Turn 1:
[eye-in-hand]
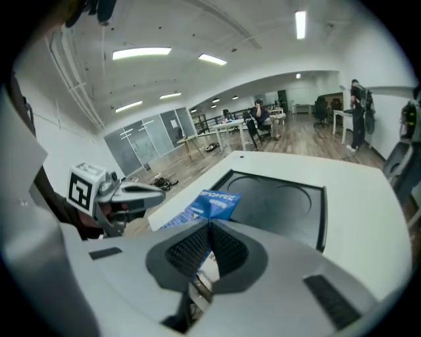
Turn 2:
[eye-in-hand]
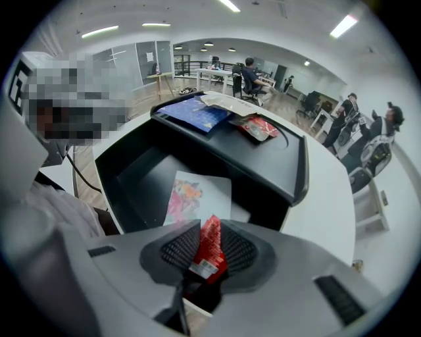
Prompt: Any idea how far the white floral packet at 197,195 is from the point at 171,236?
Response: The distance from the white floral packet at 197,195 to the point at 171,236 is 6.9 cm.

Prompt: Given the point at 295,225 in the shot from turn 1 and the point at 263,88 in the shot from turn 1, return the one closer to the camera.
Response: Measured from the camera, the closer of the point at 295,225 in the shot from turn 1 and the point at 263,88 in the shot from turn 1 is the point at 295,225 in the shot from turn 1.

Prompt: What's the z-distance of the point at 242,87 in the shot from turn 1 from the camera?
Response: The camera sees the point at 242,87 in the shot from turn 1 at a depth of 358.0 cm.

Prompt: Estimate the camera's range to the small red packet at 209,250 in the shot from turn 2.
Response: The distance from the camera to the small red packet at 209,250 in the shot from turn 2 is 9.7 cm.

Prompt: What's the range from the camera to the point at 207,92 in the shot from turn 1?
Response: The point at 207,92 in the shot from turn 1 lies at roughly 408.8 cm from the camera.

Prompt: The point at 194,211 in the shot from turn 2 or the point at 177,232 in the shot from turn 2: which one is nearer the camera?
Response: Of the point at 194,211 in the shot from turn 2 and the point at 177,232 in the shot from turn 2, nearest the camera position is the point at 177,232 in the shot from turn 2.

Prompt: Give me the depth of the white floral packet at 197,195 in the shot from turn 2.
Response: In camera coordinates, the white floral packet at 197,195 in the shot from turn 2 has a depth of 13.1 cm.

